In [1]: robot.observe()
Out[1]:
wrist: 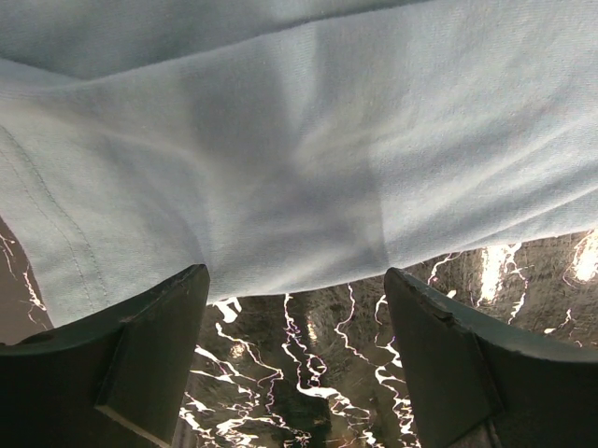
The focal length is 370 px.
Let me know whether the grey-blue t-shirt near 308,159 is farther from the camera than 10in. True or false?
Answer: False.
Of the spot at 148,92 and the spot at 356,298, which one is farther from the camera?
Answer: spot at 356,298
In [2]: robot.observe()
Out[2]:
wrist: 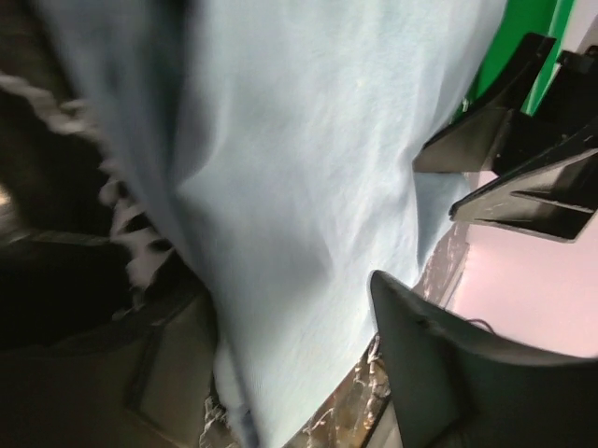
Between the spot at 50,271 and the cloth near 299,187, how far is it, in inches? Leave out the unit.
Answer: 3.2
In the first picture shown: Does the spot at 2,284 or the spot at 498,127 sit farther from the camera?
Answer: spot at 2,284
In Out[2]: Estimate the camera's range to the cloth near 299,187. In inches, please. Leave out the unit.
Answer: 5.3
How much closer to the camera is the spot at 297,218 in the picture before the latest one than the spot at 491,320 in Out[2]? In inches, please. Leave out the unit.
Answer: 30.1
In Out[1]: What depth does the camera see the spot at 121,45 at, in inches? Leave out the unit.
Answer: 4.3
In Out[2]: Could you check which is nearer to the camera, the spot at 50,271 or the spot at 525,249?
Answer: spot at 50,271
